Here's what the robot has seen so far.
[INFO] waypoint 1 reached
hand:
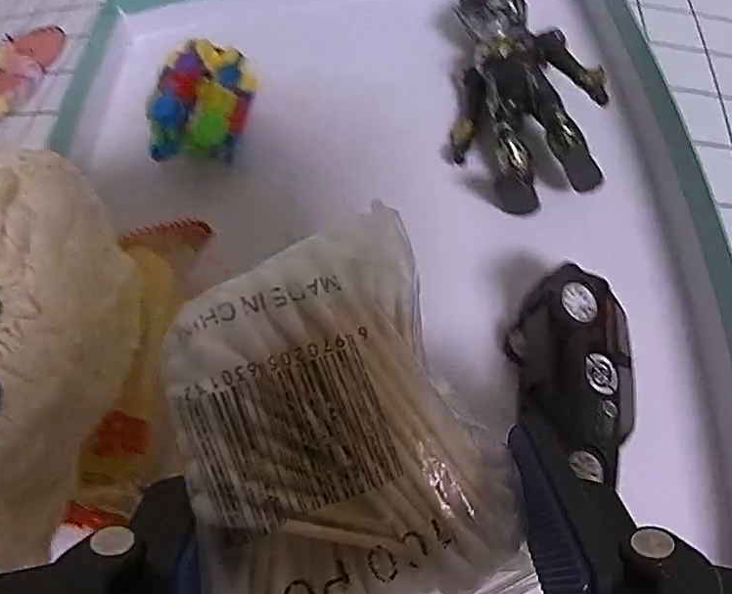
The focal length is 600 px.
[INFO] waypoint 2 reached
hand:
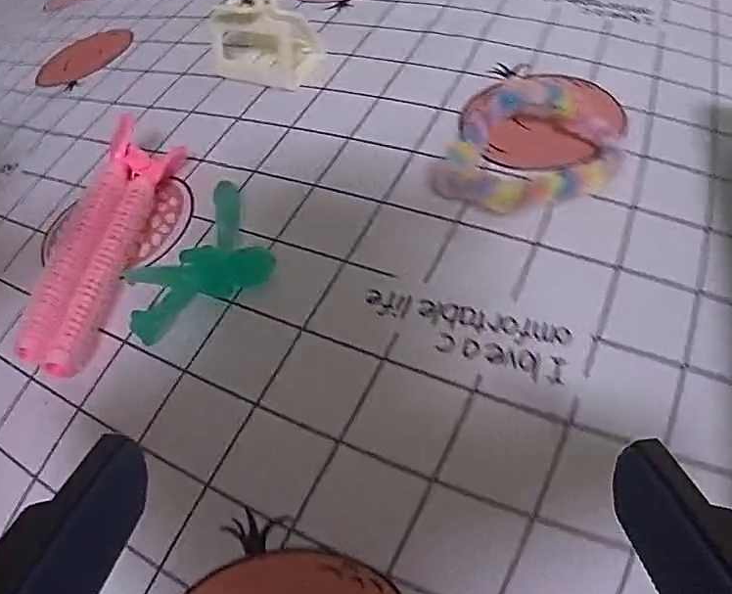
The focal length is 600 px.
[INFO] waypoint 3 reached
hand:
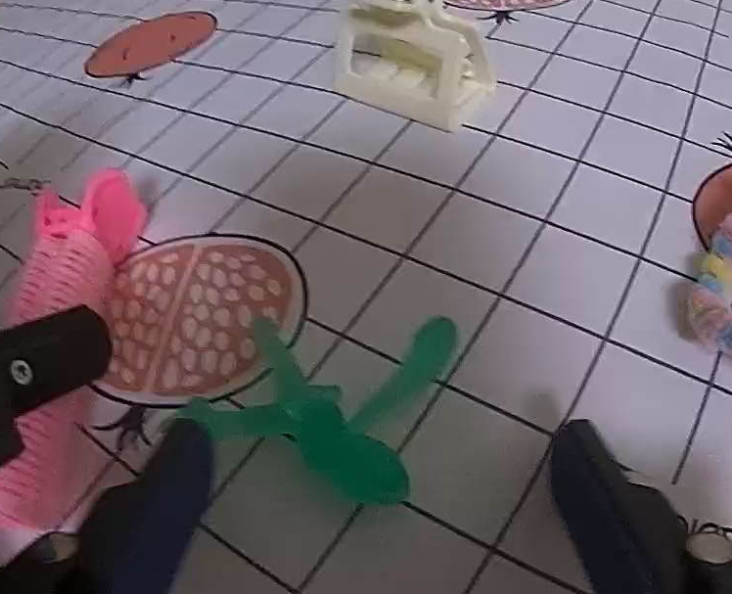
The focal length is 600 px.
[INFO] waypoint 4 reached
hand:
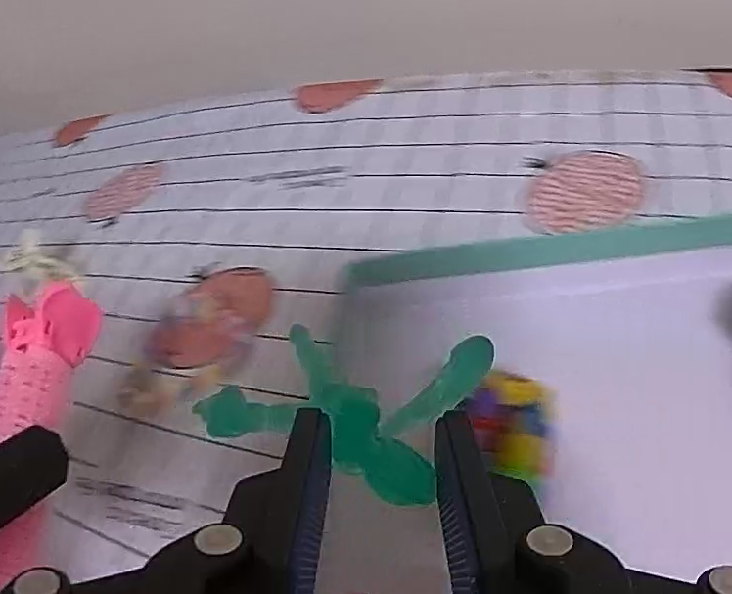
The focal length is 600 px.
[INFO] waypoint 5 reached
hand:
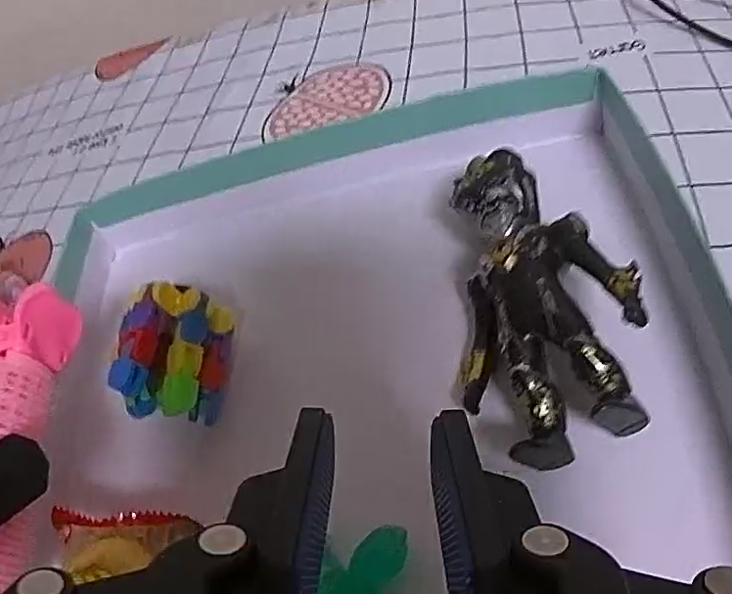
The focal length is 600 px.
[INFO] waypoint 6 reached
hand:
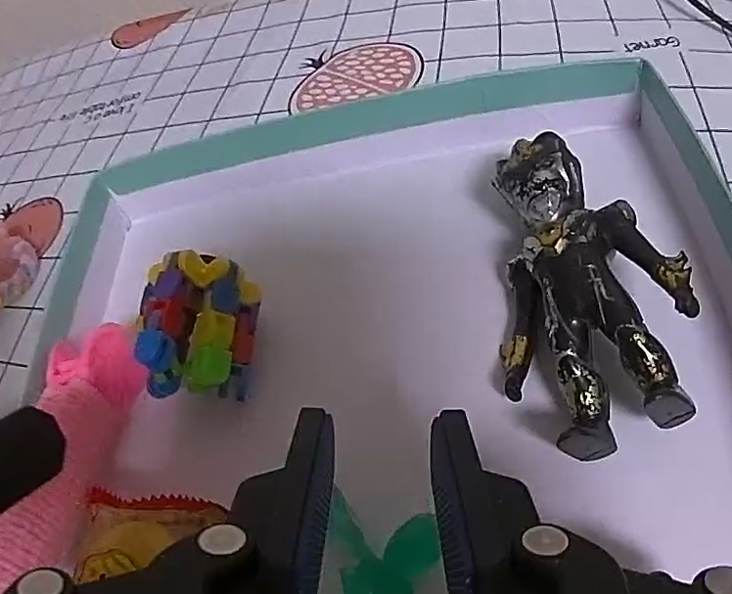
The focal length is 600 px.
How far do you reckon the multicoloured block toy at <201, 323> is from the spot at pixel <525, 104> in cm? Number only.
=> 14.2
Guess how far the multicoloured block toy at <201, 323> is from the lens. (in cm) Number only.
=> 17.3
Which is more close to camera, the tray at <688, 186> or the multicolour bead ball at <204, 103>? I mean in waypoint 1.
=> tray
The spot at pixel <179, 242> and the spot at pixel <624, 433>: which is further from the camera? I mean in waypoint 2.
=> spot at pixel <179, 242>
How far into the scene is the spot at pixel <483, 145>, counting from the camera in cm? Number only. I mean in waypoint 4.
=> 33.6
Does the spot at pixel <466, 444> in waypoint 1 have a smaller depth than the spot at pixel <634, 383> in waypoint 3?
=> Yep.
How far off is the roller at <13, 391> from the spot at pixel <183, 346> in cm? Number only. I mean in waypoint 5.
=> 5.6
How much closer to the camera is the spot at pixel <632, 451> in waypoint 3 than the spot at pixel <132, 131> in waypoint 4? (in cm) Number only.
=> 36.7
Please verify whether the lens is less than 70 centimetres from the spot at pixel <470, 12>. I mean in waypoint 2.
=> Yep.
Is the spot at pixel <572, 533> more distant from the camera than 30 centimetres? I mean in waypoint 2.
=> Nope.
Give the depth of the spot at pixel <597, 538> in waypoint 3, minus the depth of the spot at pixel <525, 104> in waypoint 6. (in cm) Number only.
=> -12.7
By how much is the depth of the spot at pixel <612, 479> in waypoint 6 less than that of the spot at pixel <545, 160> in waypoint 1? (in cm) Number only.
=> 5.9
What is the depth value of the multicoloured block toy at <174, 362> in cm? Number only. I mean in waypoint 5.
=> 17.9
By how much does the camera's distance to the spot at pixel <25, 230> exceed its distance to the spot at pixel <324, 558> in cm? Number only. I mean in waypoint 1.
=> 2.7
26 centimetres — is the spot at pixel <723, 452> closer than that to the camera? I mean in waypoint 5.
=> Yep.
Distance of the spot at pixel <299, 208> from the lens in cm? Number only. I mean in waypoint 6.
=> 23.3
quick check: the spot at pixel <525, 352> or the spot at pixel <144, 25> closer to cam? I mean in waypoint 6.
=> spot at pixel <525, 352>
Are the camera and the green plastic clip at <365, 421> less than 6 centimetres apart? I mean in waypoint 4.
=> Nope.
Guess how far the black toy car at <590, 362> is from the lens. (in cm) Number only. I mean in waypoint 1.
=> 14.2
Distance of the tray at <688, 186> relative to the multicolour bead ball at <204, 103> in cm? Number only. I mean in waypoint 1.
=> 16.7
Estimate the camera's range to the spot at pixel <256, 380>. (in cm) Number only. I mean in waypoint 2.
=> 18.6
